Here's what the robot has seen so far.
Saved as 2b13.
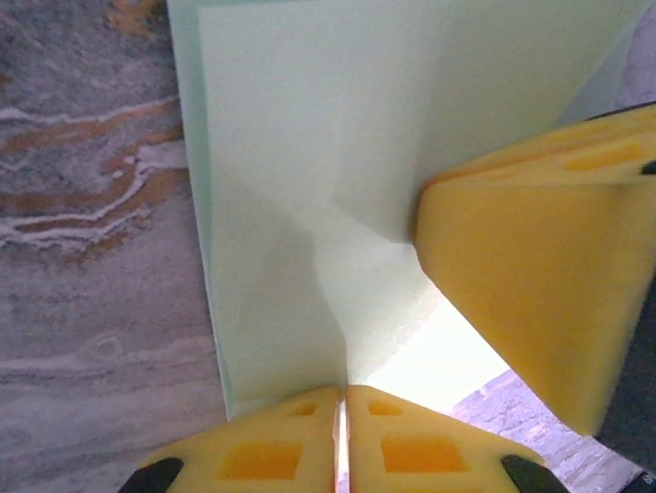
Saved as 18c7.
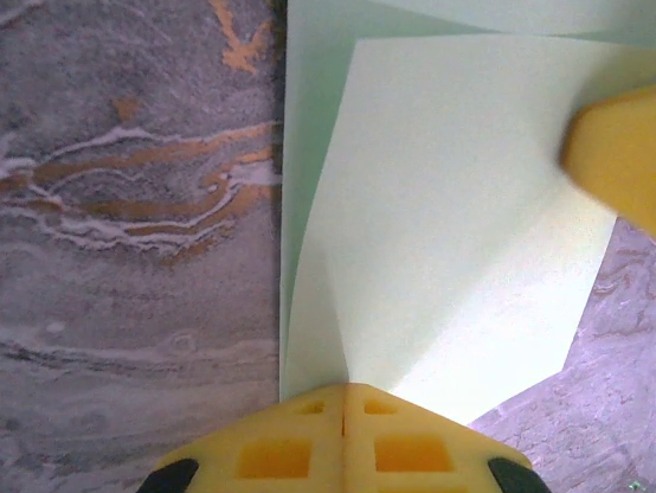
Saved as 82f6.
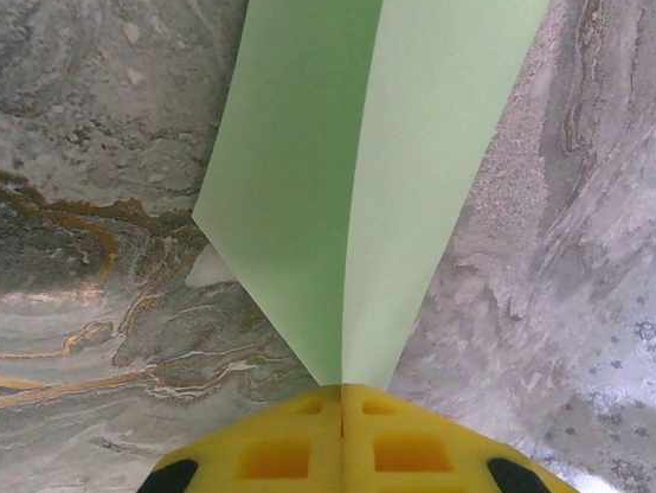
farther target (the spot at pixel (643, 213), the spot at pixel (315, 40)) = spot at pixel (643, 213)
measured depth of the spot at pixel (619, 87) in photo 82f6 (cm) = 20.9
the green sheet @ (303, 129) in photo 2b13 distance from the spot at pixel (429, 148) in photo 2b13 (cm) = 2.4
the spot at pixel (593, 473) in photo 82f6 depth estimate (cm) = 60.6
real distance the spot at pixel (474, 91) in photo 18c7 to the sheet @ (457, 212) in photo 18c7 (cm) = 2.2
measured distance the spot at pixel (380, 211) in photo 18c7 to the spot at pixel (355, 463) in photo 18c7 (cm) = 3.8
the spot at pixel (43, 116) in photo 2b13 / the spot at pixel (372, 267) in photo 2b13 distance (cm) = 5.3
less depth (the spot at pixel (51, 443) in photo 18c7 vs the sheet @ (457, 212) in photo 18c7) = spot at pixel (51, 443) in photo 18c7
